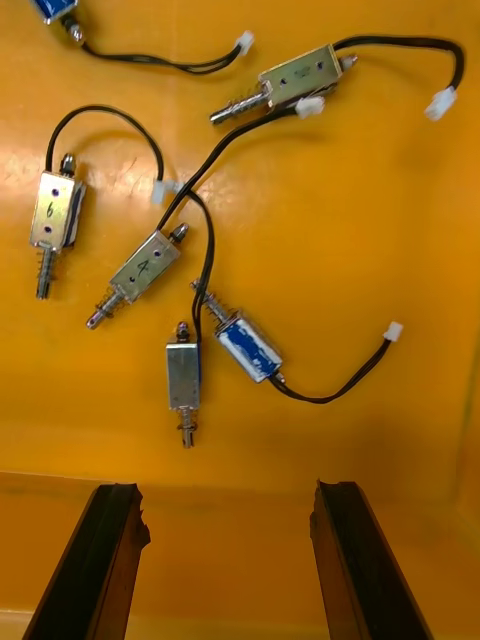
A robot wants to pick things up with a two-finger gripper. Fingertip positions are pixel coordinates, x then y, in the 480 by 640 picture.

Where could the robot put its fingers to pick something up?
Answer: [[126, 174], [194, 160]]

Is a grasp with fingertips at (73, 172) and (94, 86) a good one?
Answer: No

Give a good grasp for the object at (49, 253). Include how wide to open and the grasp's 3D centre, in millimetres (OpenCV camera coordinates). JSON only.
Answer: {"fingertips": [[23, 201], [108, 219]], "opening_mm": 37, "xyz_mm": [-70, -42, 166]}

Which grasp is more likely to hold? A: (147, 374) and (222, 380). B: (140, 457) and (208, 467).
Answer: A

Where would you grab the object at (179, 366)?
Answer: [[146, 383], [223, 384]]

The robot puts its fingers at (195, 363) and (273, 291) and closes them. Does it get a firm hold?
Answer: No

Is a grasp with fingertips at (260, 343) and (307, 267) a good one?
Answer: No

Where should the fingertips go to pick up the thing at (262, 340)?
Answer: [[223, 380], [286, 321]]

